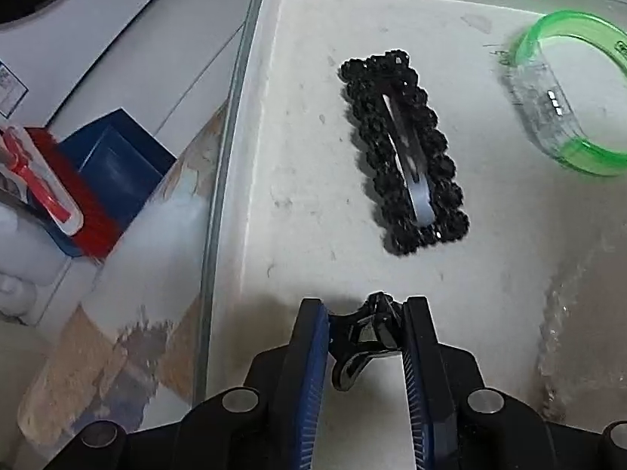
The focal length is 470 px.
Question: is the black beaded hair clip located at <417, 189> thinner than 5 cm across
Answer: yes

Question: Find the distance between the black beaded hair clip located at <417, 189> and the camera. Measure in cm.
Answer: 15.9 cm

